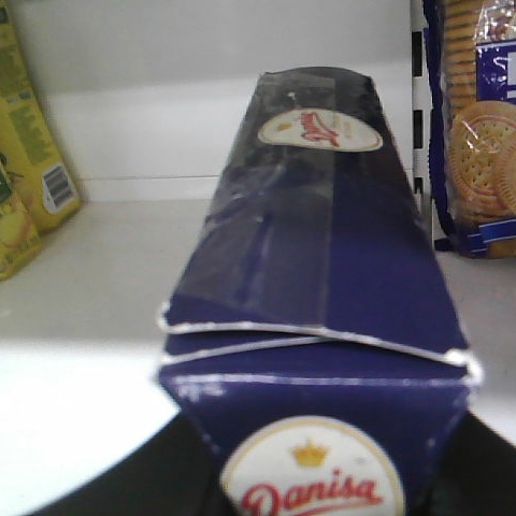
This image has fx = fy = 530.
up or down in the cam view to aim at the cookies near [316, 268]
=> Up.
